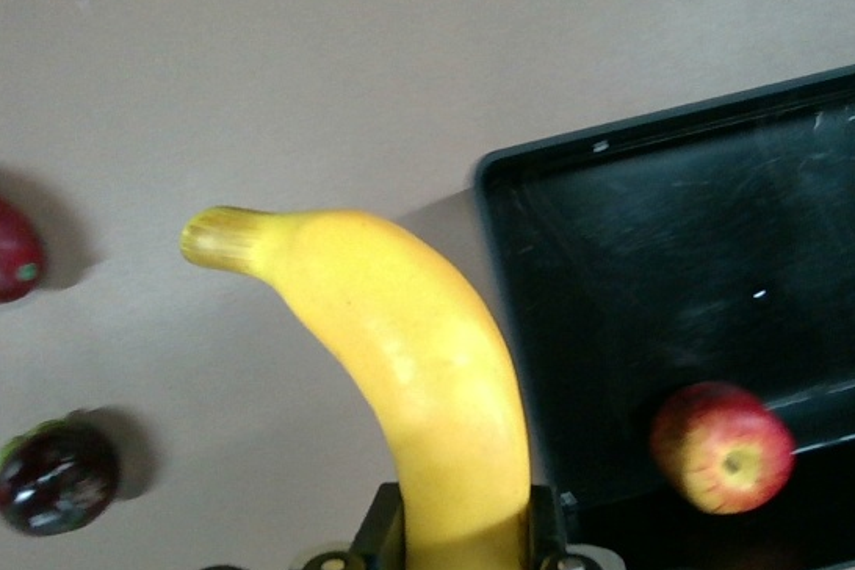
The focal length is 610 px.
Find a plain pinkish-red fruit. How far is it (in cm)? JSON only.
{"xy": [16, 249], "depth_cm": 31.7}
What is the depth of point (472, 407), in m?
0.138
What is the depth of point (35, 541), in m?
0.387
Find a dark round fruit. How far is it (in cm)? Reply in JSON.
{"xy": [57, 476], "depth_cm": 33.0}
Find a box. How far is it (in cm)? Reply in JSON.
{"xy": [703, 107], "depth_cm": 25.3}
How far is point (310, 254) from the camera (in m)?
0.143
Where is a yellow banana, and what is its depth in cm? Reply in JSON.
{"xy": [423, 382], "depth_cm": 13.7}
